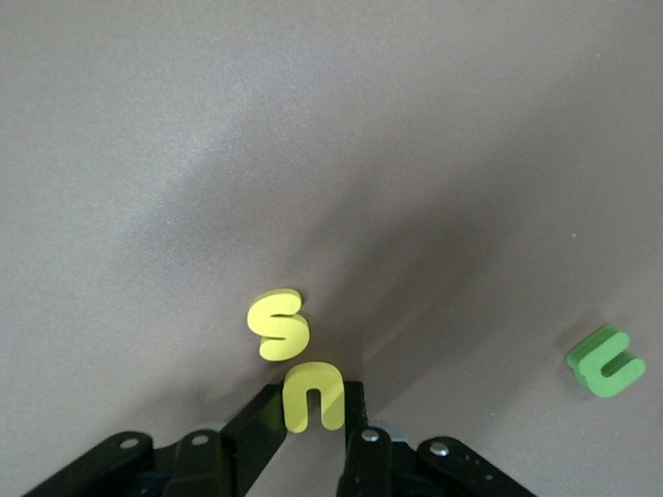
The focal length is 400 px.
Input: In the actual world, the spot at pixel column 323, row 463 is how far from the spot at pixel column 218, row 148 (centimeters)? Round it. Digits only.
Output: 13
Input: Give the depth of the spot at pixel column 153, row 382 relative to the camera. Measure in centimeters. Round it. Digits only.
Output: 15
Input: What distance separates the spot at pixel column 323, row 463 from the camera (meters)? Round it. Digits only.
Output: 0.16
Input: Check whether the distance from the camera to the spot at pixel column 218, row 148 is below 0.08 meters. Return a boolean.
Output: False
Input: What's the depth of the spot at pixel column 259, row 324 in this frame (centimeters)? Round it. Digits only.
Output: 14
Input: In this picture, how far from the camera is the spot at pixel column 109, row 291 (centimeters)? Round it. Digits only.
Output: 14
